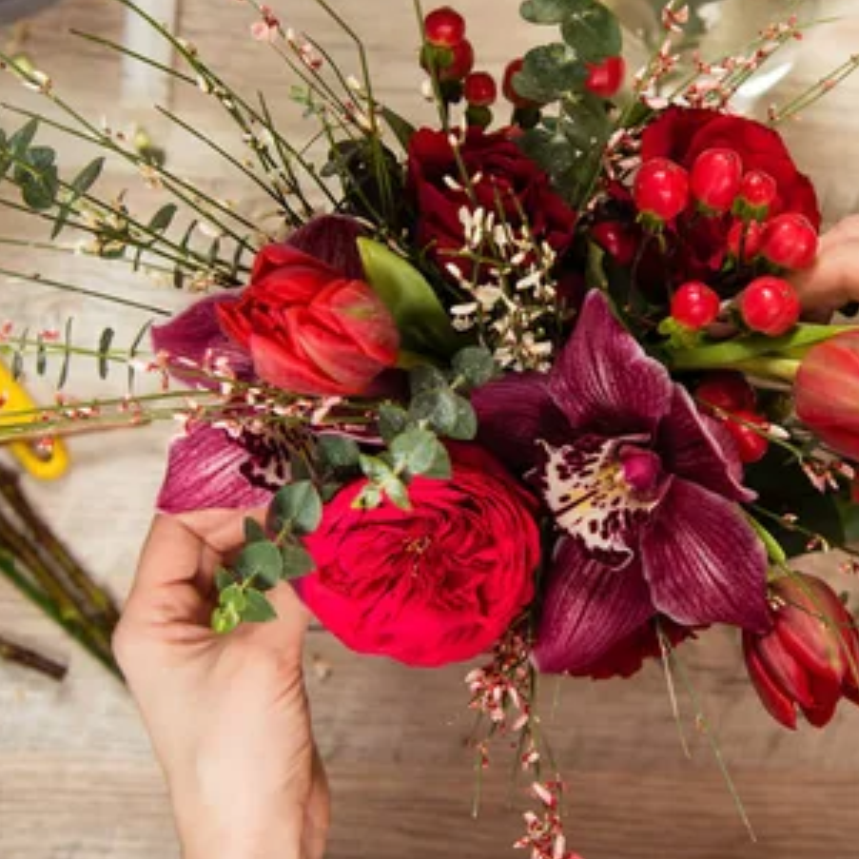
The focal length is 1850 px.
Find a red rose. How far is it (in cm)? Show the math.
Location: (426, 566)
Edges: (312, 612), (535, 520)
Apparent size = sqrt((535 - 312)**2 + (612 - 520)**2) = 241 px
True size ~ 6.7 cm
Depth = focal length * true size / apparent size = 1850 * 6.7 / 241 = 51.4 cm
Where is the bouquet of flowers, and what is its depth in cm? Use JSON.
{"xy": [509, 355], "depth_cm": 53.9}
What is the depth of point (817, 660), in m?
0.56
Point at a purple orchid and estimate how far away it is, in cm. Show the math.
Location: (626, 497)
Edges: (586, 298), (680, 623)
Apparent size = sqrt((680 - 586)**2 + (623 - 298)**2) = 338 px
True size ~ 10.0 cm
Depth = focal length * true size / apparent size = 1850 * 10.0 / 338 = 54.7 cm
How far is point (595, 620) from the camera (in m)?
0.56
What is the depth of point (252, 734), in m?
0.68
